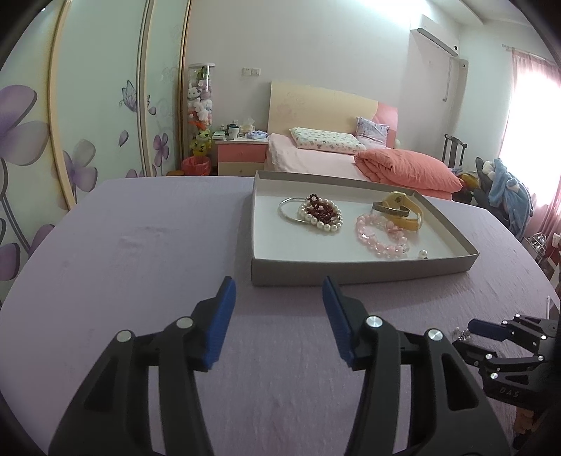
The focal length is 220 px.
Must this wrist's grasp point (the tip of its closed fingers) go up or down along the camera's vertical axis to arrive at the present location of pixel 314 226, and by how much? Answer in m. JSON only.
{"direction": "up", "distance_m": 0.038}

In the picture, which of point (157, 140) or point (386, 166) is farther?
point (157, 140)

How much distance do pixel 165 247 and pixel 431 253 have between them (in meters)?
0.359

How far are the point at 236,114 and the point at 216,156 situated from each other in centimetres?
47.8

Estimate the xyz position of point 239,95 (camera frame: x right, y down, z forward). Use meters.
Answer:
(-0.395, -1.300, 1.786)

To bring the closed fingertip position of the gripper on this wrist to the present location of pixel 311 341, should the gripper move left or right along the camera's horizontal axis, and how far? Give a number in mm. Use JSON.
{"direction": "right", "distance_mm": 25}

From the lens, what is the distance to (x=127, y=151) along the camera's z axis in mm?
960

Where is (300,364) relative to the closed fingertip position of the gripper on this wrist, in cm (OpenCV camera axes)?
(1.5, 6.6, 0.6)

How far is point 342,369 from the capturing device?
134 mm

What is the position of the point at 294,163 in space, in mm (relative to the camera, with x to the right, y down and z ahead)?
(96, -435, 1381)

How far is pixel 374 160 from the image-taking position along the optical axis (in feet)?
4.269

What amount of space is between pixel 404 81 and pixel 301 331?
2.852 meters

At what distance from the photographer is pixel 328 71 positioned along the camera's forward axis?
1.723 m

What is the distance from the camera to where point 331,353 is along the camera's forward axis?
0.478ft

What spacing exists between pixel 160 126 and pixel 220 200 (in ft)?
4.973

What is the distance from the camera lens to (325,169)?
1362 mm

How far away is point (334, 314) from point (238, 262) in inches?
5.65

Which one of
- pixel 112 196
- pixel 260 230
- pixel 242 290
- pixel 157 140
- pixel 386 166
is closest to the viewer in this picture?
pixel 242 290

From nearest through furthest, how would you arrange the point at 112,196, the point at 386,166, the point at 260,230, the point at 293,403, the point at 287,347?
1. the point at 293,403
2. the point at 287,347
3. the point at 260,230
4. the point at 112,196
5. the point at 386,166

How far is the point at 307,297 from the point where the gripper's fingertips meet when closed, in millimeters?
71

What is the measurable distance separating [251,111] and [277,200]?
6.395 ft

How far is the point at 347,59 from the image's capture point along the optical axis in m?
1.645

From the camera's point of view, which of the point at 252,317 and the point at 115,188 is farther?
the point at 115,188

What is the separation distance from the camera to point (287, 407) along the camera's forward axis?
4.26 inches

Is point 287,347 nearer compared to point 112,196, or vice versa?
point 287,347

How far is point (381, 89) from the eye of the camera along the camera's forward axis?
73.01 inches

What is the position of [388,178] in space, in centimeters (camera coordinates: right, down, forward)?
(65.6, -30.6, 116.0)
